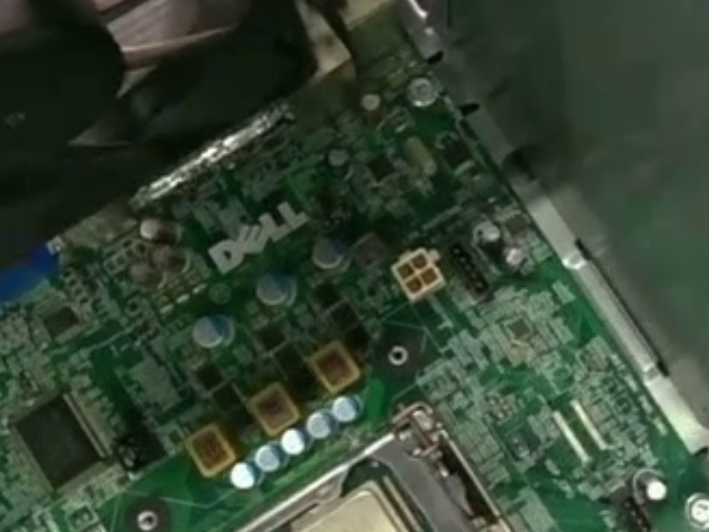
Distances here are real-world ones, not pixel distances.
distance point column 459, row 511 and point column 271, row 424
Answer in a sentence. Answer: I get 5.2 cm.
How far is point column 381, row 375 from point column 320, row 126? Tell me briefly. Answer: 6.8 cm
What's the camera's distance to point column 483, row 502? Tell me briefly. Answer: About 21.4 cm from the camera.
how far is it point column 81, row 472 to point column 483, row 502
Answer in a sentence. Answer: They're about 10.1 cm apart.
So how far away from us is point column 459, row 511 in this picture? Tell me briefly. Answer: Roughly 21.3 cm from the viewpoint.
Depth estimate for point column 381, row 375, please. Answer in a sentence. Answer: It's about 22.3 cm away.
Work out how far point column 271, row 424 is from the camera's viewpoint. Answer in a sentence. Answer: It's roughly 21.6 cm from the lens.
